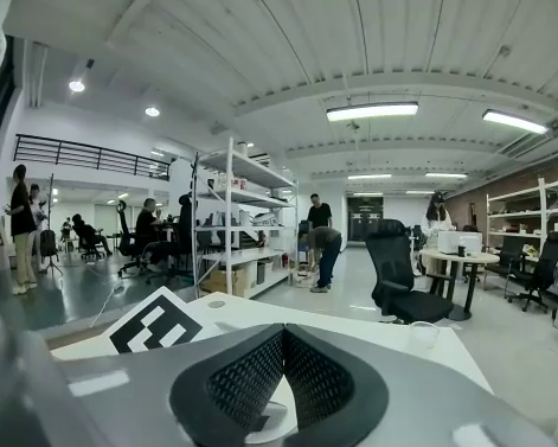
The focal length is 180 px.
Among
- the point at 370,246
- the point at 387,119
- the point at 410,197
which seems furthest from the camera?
the point at 410,197

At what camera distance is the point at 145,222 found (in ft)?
6.351

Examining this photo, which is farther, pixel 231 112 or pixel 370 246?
pixel 231 112

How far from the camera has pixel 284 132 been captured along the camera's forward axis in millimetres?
2543

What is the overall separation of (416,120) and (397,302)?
2.279m

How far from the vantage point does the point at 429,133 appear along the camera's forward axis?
194.2 centimetres

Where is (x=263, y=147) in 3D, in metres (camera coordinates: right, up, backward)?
(-0.237, 1.140, -2.598)

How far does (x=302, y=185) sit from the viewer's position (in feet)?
13.289

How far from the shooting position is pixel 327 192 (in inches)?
150.31

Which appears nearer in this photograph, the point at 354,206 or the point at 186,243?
the point at 186,243

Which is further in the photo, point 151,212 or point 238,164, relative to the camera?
point 151,212

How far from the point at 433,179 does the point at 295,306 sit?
401.0cm

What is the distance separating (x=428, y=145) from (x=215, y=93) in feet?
9.686

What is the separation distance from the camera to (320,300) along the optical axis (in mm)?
1730

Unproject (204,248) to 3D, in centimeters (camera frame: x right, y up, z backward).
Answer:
(-85.3, -27.3, -194.4)

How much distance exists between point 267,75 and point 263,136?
104.5 cm

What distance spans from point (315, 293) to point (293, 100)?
80.91 inches

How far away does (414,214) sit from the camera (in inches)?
134.66

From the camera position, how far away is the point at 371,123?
81.35 inches

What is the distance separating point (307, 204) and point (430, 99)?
2.981 metres

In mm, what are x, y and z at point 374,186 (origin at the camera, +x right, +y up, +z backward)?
(2104, 846, -3610)

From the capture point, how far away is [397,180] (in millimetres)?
3430

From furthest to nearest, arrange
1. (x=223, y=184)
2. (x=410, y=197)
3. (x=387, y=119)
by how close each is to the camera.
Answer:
(x=410, y=197) > (x=387, y=119) > (x=223, y=184)
